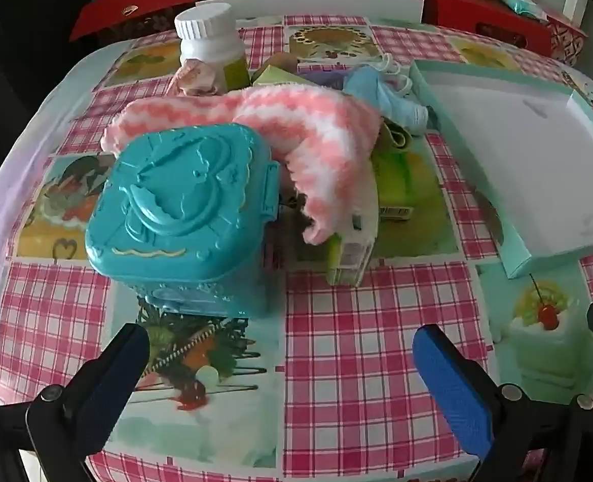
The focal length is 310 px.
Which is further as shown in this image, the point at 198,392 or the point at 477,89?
the point at 477,89

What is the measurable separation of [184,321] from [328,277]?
0.304 feet

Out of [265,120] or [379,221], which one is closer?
[265,120]

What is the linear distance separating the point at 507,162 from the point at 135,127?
0.306 m

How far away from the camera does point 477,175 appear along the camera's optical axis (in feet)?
0.664

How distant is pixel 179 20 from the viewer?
0.634ft

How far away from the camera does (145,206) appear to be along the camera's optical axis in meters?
0.113

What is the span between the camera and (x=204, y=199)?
0.114m

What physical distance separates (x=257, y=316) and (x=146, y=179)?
99mm

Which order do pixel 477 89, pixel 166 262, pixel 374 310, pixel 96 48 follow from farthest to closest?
pixel 96 48, pixel 477 89, pixel 374 310, pixel 166 262

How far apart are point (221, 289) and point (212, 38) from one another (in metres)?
0.205

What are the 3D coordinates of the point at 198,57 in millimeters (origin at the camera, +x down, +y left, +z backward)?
(-154, 80, -218)

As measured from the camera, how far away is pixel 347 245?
0.138 m

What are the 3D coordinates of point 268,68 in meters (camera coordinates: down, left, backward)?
(-0.135, 0.020, -0.216)

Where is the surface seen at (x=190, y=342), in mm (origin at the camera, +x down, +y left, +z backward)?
(62, 63, -173)

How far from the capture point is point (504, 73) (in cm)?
27.5

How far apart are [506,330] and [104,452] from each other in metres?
0.264

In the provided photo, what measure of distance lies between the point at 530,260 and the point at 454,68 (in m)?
0.236

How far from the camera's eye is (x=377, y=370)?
0.159 metres

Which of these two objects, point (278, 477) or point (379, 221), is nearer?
point (278, 477)

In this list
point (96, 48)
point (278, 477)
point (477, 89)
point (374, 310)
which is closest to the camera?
point (278, 477)

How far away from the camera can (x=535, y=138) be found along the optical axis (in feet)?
0.829

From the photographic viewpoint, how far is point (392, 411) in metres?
0.145
